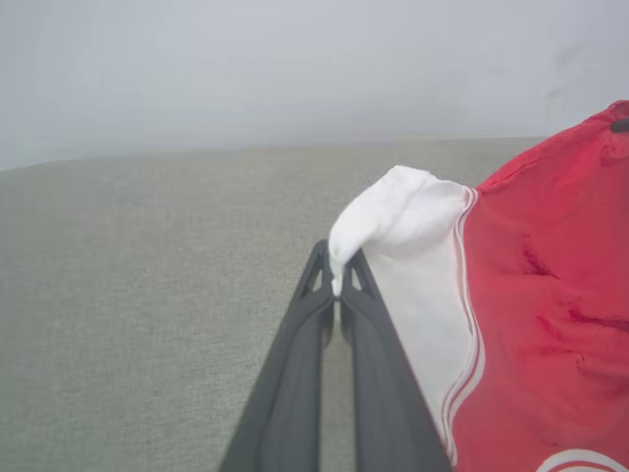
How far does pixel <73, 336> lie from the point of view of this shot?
270 millimeters

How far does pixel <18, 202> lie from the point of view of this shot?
384 millimeters

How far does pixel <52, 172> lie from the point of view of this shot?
426 millimeters

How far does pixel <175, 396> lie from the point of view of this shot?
244 millimeters

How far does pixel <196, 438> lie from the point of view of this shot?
228 millimeters

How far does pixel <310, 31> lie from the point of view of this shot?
543 millimeters

